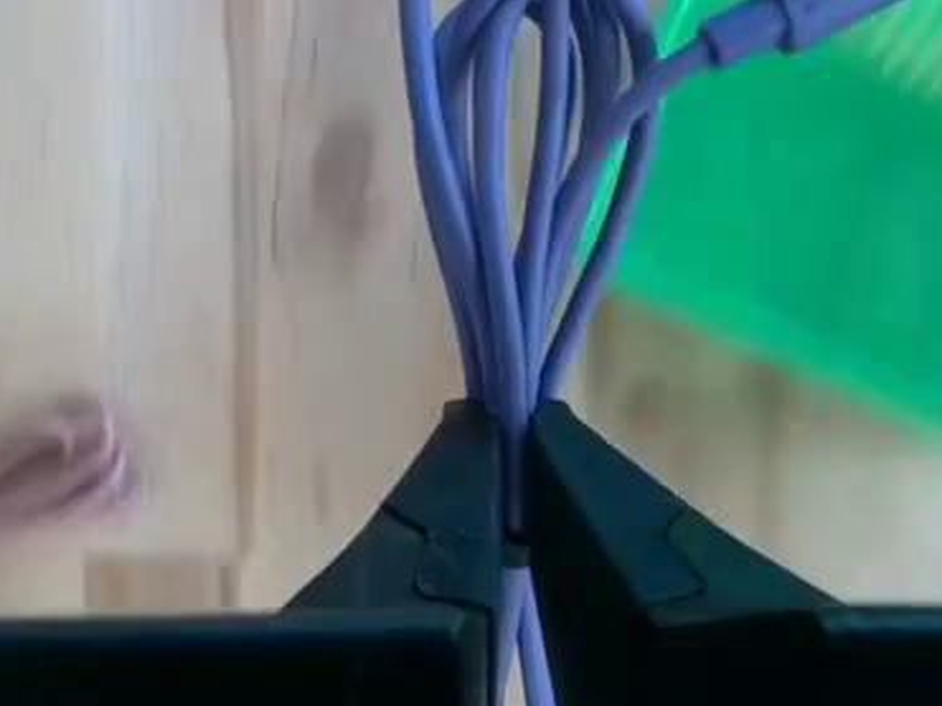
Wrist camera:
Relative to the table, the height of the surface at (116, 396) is 0 cm.
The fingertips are 11 cm off the table.
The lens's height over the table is 22 cm.
